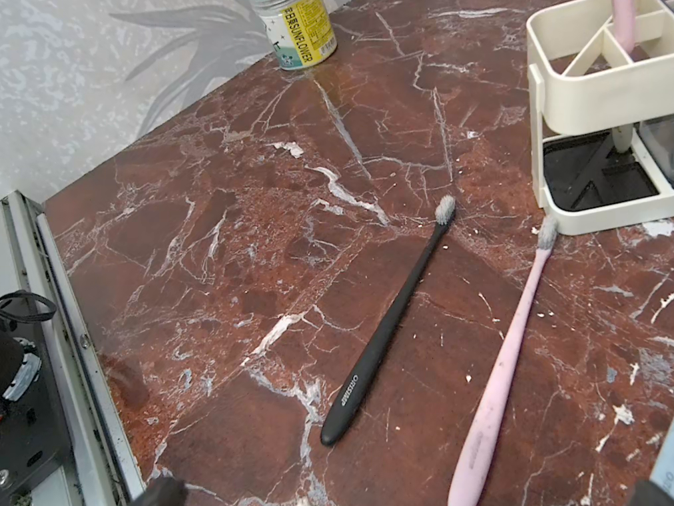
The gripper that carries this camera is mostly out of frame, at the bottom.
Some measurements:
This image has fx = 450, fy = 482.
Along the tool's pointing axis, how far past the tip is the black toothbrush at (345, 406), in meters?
It's 0.134 m.
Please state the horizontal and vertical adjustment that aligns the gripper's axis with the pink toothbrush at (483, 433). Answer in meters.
It's 0.043 m right and 0.102 m down in the gripper's frame.
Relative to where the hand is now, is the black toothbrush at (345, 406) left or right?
I'm going with left.
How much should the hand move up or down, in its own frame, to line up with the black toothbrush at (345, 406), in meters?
It's 0.112 m down in the gripper's frame.
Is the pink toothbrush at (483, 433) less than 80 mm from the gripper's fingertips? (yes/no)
no
